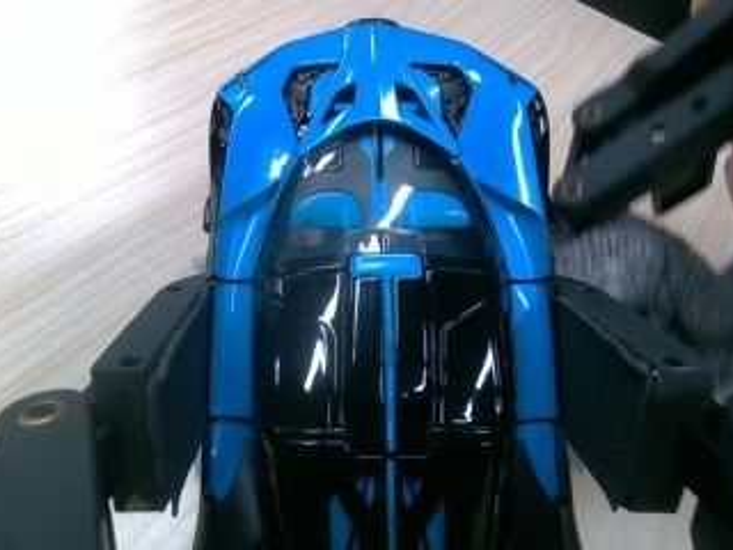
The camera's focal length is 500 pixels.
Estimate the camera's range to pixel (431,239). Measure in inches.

About 3.2 in.

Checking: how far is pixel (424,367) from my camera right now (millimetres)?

About 77 mm.

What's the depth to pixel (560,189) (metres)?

I'd estimate 0.139 m.

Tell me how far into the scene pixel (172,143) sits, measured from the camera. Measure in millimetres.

Looks like 226 mm.

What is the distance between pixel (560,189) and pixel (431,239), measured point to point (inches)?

About 2.8 in, straight-line.

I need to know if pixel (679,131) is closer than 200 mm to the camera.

yes

